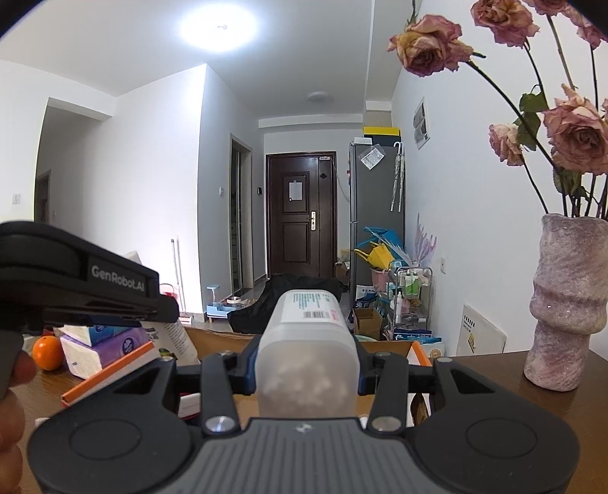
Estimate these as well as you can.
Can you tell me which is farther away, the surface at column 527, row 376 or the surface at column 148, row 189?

surface at column 148, row 189

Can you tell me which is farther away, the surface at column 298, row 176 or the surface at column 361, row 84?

surface at column 298, row 176

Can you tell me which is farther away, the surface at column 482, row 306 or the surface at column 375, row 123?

surface at column 375, row 123

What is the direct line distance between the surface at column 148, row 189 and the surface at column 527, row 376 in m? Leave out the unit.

3.14

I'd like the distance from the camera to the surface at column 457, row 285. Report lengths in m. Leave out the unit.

1.34

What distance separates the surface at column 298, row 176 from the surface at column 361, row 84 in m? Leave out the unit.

1.95

